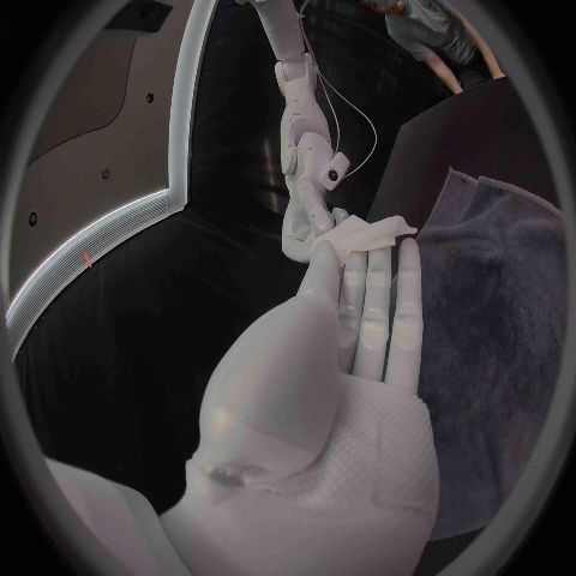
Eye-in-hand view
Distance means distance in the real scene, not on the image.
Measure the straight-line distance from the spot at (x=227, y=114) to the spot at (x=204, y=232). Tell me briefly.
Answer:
My estimate is 83 centimeters.
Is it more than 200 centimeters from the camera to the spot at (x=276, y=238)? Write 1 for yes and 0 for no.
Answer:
0
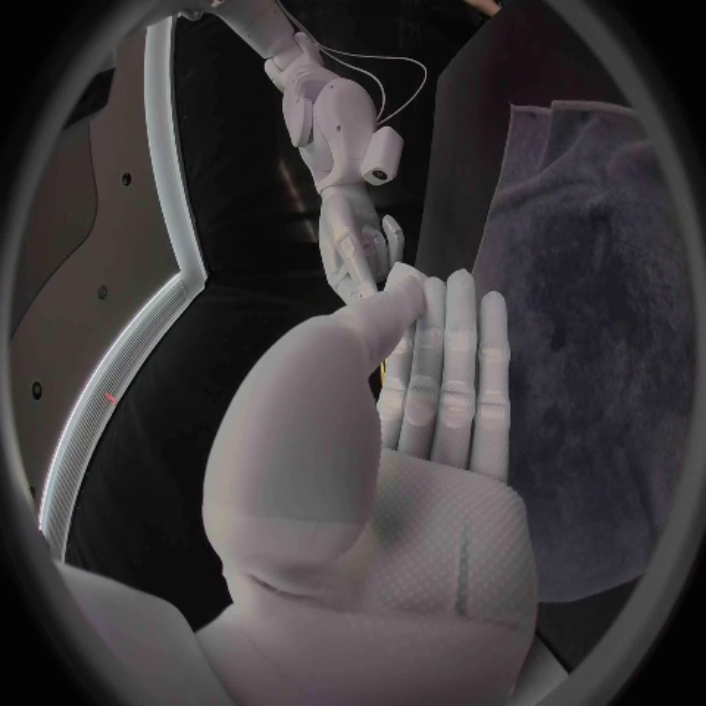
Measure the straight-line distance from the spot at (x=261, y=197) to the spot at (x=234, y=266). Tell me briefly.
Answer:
My estimate is 52 centimeters.
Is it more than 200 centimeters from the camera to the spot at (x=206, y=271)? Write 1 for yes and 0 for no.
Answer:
0
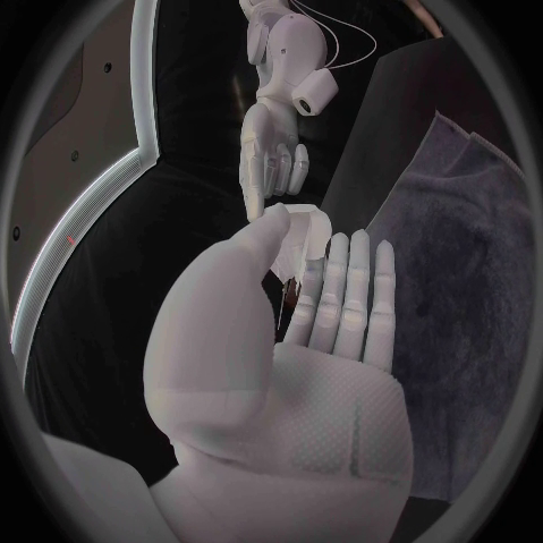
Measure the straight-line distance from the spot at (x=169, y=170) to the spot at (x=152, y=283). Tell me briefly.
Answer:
My estimate is 94 centimeters.
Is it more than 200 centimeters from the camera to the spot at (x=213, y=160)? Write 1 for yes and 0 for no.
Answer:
0
